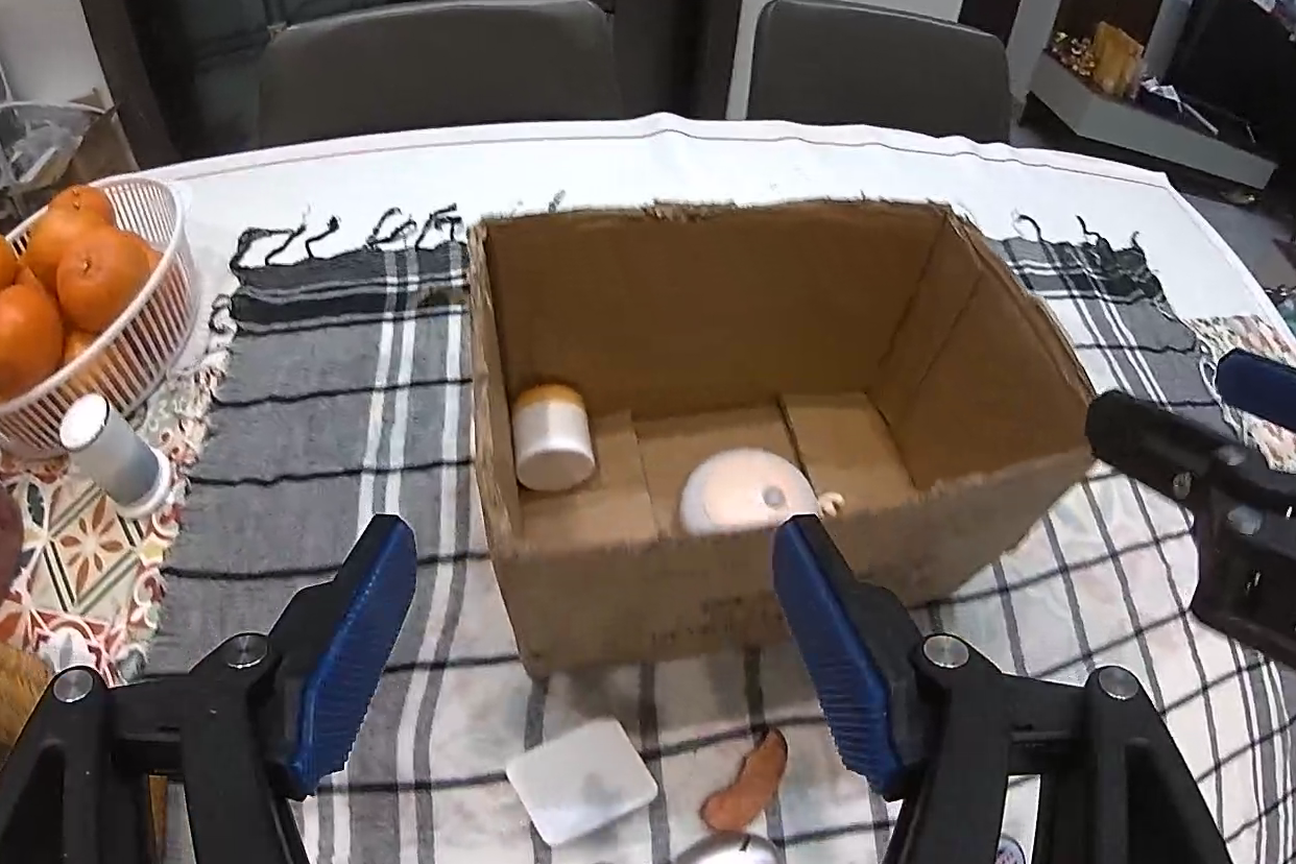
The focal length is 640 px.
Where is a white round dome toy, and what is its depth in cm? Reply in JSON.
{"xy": [748, 495], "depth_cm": 29.8}
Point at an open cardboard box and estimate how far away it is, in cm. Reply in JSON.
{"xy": [999, 519], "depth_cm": 20.5}
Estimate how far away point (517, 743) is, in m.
0.255
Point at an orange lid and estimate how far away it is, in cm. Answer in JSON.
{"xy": [549, 397], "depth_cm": 32.1}
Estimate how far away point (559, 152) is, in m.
0.564
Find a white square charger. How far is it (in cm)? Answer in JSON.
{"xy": [583, 782], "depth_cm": 22.6}
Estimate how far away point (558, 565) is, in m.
0.166
